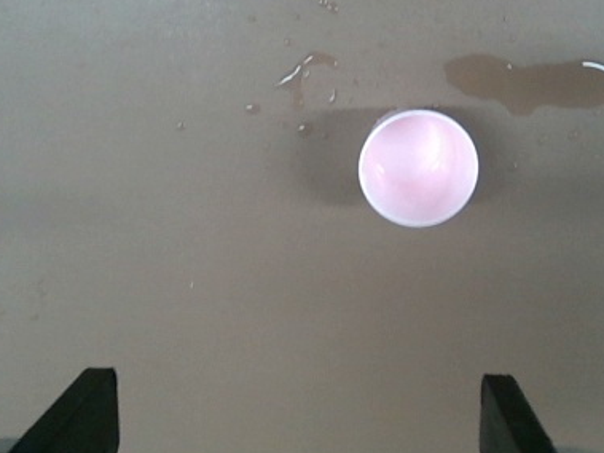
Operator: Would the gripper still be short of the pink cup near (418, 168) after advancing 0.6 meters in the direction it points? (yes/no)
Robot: no
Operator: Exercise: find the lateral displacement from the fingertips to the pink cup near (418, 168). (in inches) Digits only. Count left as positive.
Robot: -2.6
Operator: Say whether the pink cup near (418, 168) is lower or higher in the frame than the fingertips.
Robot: higher
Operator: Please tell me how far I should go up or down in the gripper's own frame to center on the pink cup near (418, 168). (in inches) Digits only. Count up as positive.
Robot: 1.7
